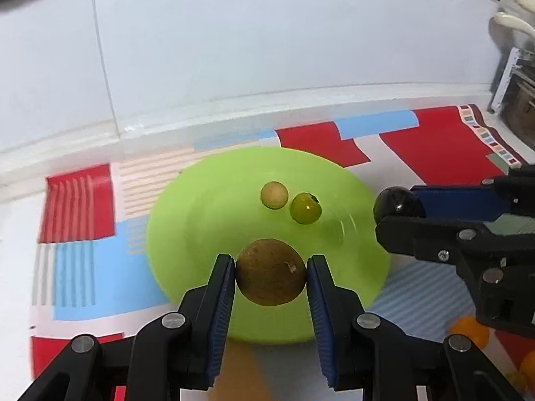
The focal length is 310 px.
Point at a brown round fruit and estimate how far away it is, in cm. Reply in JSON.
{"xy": [269, 271], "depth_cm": 10.6}
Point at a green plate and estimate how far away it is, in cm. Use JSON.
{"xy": [208, 212], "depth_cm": 28.7}
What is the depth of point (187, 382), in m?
0.064
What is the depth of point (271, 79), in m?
0.357
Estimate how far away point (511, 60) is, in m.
0.445
